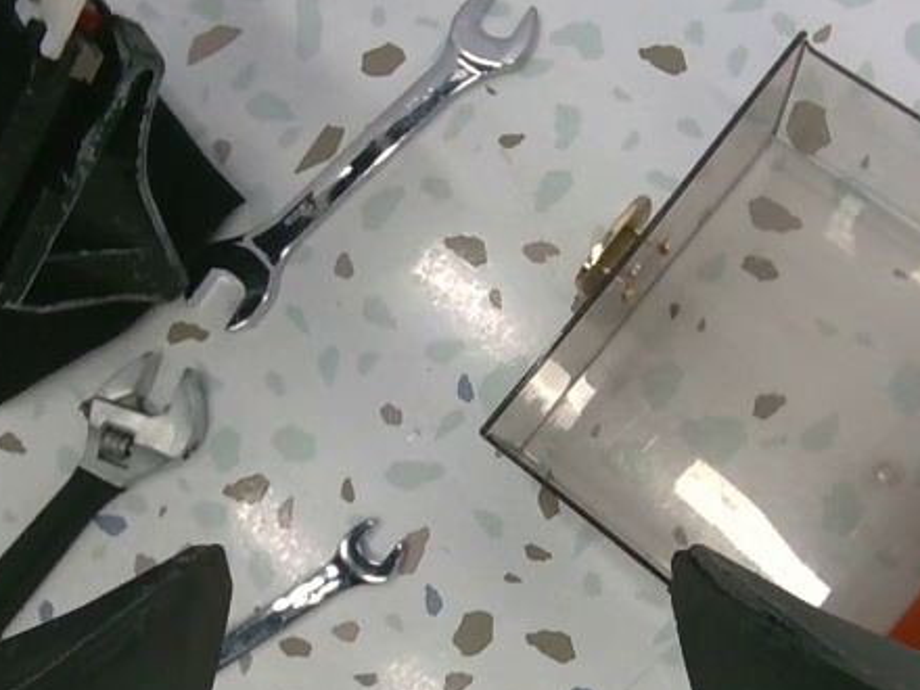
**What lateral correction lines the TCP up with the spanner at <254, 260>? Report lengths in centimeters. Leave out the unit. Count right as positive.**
-8.4

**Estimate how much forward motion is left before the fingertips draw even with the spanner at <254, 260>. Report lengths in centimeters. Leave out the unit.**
20.7

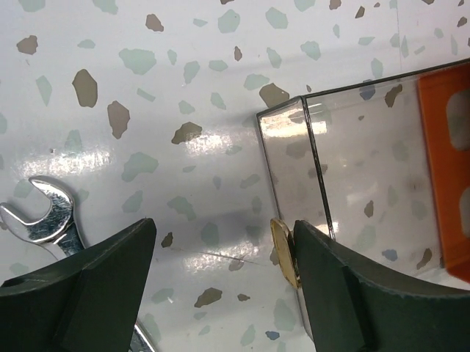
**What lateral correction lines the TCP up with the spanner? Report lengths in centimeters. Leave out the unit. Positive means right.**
-9.6

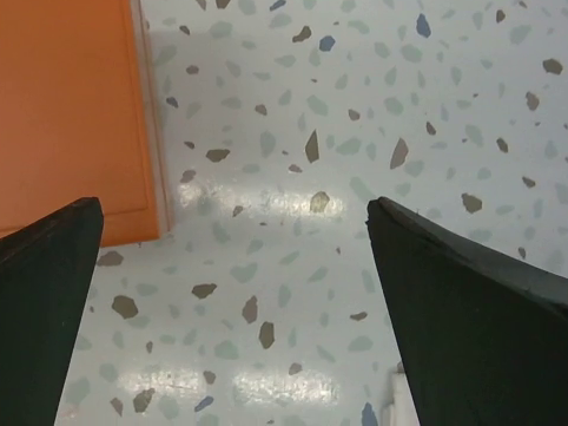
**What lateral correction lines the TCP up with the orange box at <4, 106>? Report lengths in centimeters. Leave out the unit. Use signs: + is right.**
-11.4

